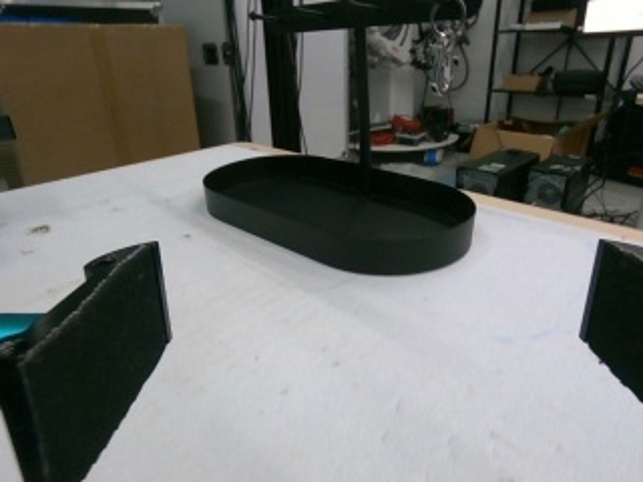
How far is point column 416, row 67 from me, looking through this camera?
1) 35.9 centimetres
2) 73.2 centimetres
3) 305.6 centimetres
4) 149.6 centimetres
3
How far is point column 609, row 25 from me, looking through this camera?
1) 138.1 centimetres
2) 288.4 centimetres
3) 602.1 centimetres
1
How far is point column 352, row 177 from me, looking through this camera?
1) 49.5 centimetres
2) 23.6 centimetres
1
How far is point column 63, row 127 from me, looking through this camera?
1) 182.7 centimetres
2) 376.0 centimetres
1
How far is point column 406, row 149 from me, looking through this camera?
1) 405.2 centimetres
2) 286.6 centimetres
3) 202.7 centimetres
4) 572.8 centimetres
2
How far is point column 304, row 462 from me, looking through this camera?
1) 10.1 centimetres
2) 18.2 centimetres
2
